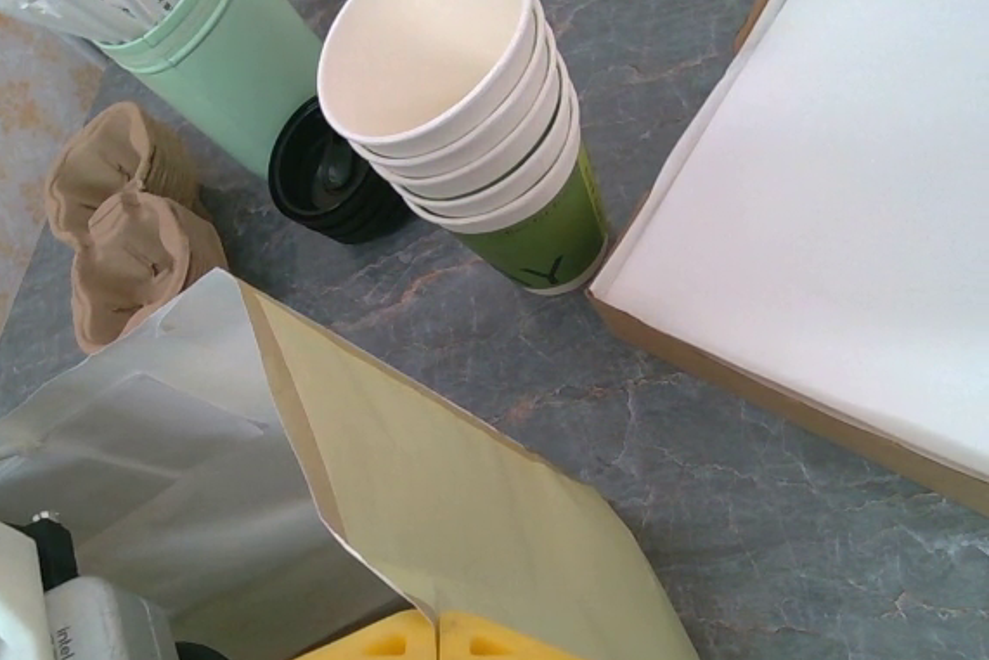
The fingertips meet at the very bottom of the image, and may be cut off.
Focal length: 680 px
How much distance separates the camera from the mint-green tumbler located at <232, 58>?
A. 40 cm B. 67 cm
A

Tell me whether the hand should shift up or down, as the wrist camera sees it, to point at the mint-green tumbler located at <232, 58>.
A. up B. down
A

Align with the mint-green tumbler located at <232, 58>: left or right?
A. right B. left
B

